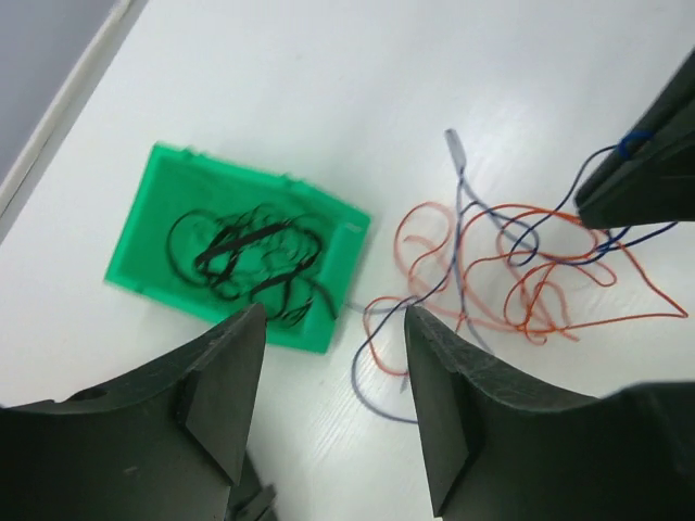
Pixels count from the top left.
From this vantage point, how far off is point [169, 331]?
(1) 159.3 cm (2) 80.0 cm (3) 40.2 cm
3

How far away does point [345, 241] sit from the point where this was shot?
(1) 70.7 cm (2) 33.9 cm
2

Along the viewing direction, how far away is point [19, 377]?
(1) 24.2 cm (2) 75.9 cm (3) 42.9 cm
3

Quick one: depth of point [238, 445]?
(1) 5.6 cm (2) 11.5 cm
2

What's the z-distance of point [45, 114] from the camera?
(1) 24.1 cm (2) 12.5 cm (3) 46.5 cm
3

